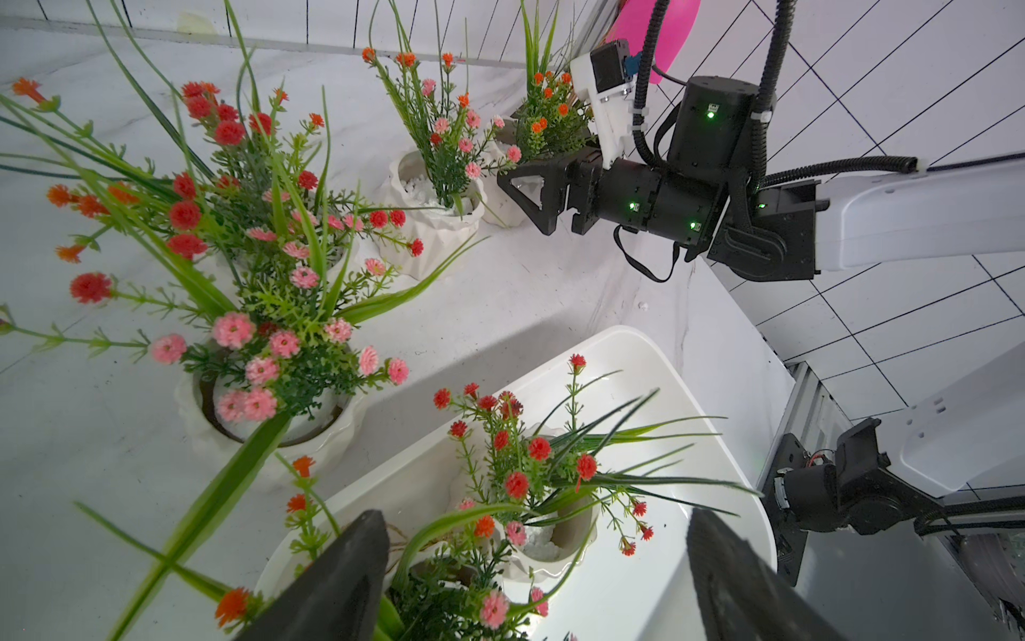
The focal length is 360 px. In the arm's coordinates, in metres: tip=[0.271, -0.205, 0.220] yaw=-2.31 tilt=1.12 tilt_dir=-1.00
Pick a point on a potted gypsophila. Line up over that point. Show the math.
Potted gypsophila: at (432, 183)
Spot straight below the gripper: (432, 546)
Gap right in the image: about -0.030 m
Gap up in the image: about 0.243 m
Image right, in the arm's axes = (cos(yaw), sin(yaw)) = (cos(-2.31), sin(-2.31)) = (-0.674, -0.739)
Image up, in the arm's axes = (-sin(yaw), cos(yaw)) = (0.739, -0.674)
Move = gap right * image right + gap up * image up = -0.030 * (-0.674, -0.739) + 0.243 * (0.739, -0.674) = (0.200, -0.142) m
Goal = tip + move = (0.271, -0.205) + (0.200, -0.142) = (0.471, -0.347) m
Distance to move = sqrt(0.200^2 + (-0.142)^2) = 0.245 m
Already lined up (within 0.02 m)? 0.245 >= 0.02, so no
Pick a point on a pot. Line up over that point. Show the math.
Pot: at (443, 230)
Spot straight below the gripper: (432, 546)
Gap right in the image: about -0.012 m (as if seen from straight overhead; perspective puts the point's pixel right of the landing spot)
Gap up in the image: about 0.216 m
Image right, in the arm's axes = (cos(yaw), sin(yaw)) = (cos(-2.31), sin(-2.31)) = (-0.674, -0.739)
Image up, in the arm's axes = (-sin(yaw), cos(yaw)) = (0.739, -0.674)
Move = gap right * image right + gap up * image up = -0.012 * (-0.674, -0.739) + 0.216 * (0.739, -0.674) = (0.168, -0.137) m
Goal = tip + move = (0.271, -0.205) + (0.168, -0.137) = (0.439, -0.342) m
Distance to move = sqrt(0.168^2 + (-0.137)^2) = 0.217 m
Already lined up (within 0.02 m)? 0.217 >= 0.02, so no
